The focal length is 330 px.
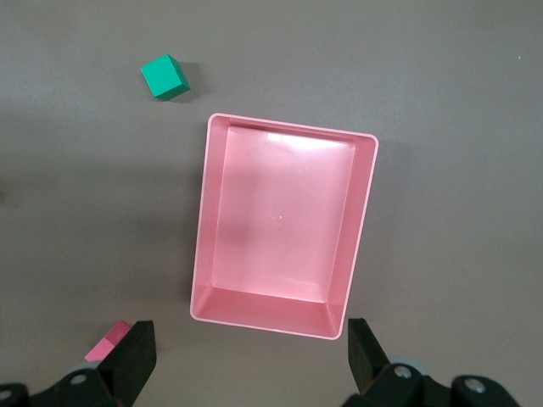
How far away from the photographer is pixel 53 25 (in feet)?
1.784

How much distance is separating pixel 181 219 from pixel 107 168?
0.161 meters

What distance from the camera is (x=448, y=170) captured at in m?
0.559

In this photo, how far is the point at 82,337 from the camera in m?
0.650

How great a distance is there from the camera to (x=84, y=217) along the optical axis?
60.3 centimetres

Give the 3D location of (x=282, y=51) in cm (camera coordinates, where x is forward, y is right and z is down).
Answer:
(53.6, 1.4, -25.2)

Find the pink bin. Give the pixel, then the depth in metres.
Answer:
(202, 228), 0.507 metres

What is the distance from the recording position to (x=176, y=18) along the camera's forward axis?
53.4cm

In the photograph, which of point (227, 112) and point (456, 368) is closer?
point (227, 112)

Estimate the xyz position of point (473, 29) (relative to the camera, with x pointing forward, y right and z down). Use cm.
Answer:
(51.7, 31.7, -28.0)

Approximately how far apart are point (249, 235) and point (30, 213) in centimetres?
41.2

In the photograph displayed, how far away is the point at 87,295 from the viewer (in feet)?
2.074

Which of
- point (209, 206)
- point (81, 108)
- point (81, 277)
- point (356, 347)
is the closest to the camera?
point (356, 347)

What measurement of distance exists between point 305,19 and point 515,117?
1.252 ft

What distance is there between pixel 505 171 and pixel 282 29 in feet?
1.463

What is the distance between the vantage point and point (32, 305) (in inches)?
25.25

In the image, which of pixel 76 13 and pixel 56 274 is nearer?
pixel 76 13

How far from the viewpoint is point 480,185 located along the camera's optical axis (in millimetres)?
561
